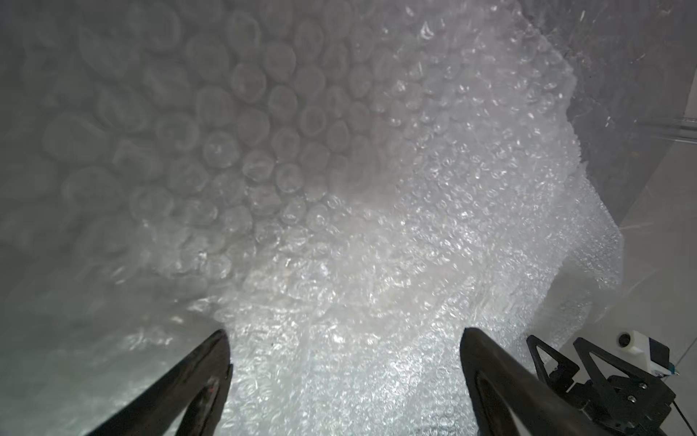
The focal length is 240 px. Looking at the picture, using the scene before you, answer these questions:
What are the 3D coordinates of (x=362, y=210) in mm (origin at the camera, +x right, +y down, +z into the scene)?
(7, -1, 116)

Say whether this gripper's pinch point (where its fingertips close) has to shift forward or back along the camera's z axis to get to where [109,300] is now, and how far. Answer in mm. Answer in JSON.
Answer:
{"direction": "back", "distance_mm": 18}

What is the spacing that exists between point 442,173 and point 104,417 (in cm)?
17.1

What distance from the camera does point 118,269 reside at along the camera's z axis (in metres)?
0.07

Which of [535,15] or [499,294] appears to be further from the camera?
[499,294]

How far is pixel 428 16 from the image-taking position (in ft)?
0.31

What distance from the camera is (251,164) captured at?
84mm

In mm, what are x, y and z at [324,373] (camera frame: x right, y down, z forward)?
(-13, 87, 141)

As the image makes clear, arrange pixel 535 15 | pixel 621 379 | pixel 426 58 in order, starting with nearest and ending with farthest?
pixel 426 58
pixel 535 15
pixel 621 379

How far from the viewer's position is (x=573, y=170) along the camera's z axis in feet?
0.71

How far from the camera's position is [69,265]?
6.9 cm

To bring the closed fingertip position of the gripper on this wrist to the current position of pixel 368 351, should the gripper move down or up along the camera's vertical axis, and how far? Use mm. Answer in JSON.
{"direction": "down", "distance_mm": 31}

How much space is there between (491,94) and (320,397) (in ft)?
0.61

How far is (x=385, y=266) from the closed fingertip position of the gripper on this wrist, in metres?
0.05

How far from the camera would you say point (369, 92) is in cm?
9.5

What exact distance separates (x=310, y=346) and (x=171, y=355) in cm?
6.2

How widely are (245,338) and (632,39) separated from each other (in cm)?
36.4

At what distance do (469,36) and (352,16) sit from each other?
59 millimetres

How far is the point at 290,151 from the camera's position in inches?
3.52

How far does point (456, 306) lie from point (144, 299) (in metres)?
0.19

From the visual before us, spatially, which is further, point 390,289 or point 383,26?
point 390,289

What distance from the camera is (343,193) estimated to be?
10.8 cm

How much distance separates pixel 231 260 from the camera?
93 millimetres

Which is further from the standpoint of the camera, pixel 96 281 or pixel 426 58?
pixel 426 58

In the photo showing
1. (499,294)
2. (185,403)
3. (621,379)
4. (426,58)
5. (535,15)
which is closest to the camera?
(185,403)

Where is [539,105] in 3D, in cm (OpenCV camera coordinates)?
(12.1, -6.2, 15.2)

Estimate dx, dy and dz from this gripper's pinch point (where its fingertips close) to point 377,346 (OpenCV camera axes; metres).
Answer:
(0.019, 0.031, 0.061)
